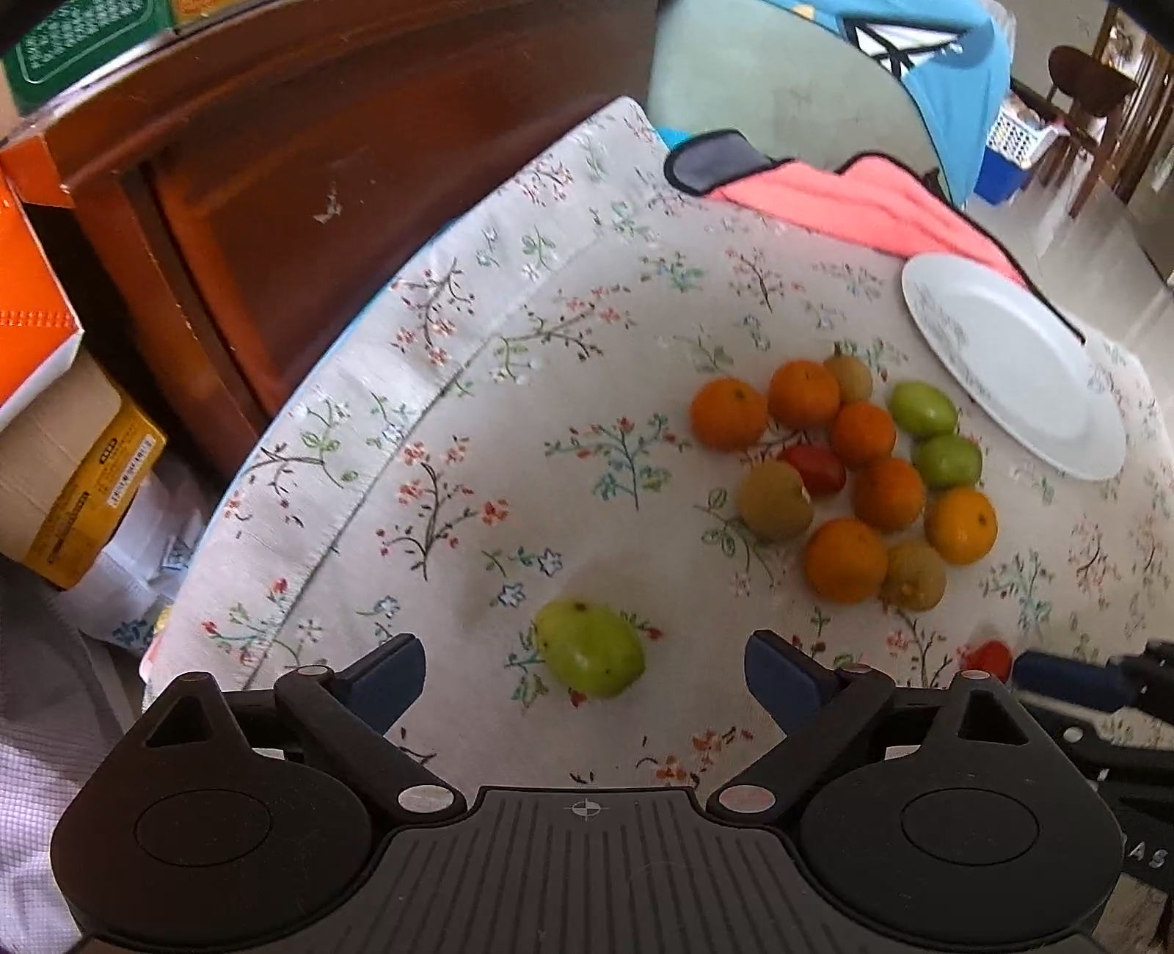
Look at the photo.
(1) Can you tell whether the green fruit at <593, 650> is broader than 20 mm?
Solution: yep
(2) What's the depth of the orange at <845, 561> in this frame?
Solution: 181 mm
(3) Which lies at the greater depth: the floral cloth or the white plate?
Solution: the white plate
